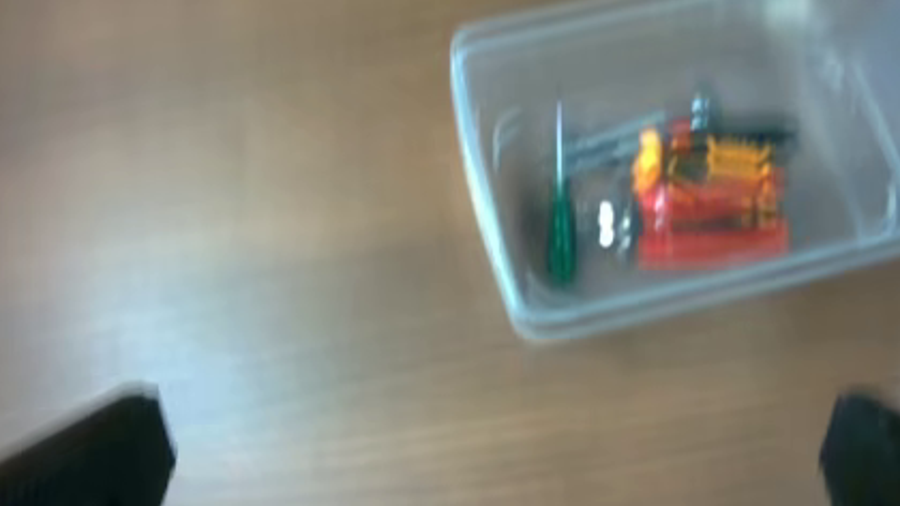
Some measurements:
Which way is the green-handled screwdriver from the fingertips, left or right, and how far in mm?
39 mm to the right.
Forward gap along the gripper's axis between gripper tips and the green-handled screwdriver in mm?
352 mm.
